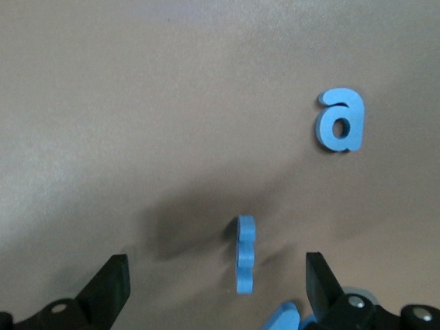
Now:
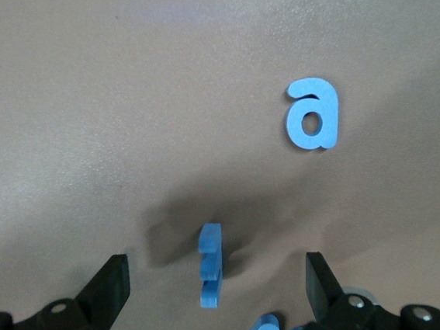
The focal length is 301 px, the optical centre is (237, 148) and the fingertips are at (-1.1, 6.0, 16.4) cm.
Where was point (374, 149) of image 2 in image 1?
[391, 153]
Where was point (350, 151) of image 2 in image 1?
[371, 154]
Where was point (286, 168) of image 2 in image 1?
[313, 167]
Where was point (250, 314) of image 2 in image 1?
[270, 302]
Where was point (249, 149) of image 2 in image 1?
[278, 149]
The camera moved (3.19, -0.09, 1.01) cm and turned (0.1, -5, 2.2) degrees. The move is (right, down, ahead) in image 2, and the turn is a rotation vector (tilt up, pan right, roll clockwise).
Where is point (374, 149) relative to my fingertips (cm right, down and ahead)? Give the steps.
In image 1: (391, 153)
Lens distortion: small
Corrected for the turn = (391, 153) rotated by (-0.1, 5, -2.2) degrees = (426, 147)
Shift in x = 426 - 374 = 52 px
Pixels from centre = 426 - 237 = 189 px
Depth = (focal length * move right - pixels from centre * move ahead) / shift = (301 * 3.19 - 189 * 1.01) / 52 = (960.19 - 190.89) / 52 = 769.3 / 52 = 14.8 cm
Right of the camera = (x - centre x) * depth / focal length = (374 - 237) * 14.8 / 301 = 6.7 cm
Down from the camera = (y - centre y) * depth / focal length = (149 - 148) * 14.8 / 301 = 0.0 cm
From the fingertips = (right, down, depth) - fingertips = (6.7, 0.0, 14.8) - (-1.1, 6.0, 16.4) = (7.8, -6.0, -1.6) cm
Between the fingers? no
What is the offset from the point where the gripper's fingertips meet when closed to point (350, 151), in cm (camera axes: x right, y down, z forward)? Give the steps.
In image 1: (371, 154)
Lens distortion: small
Corrected for the turn = (371, 154) rotated by (-0.1, 5, -2.2) degrees = (404, 149)
Shift in x = 404 - 350 = 54 px
Pixels from centre = 404 - 237 = 167 px
Depth = (focal length * move right - pixels from centre * move ahead) / shift = (301 * 3.19 - 167 * 1.01) / 54 = (960.19 - 168.67) / 54 = 791.52 / 54 = 14.7 cm
Right of the camera = (x - centre x) * depth / focal length = (350 - 237) * 14.7 / 301 = 5.5 cm
Down from the camera = (y - centre y) * depth / focal length = (151 - 148) * 14.7 / 301 = 0.1 cm
From the fingertips = (right, down, depth) - fingertips = (5.5, 0.1, 14.7) - (-1.1, 6.0, 16.4) = (6.6, -5.9, -1.7) cm
Between the fingers? no
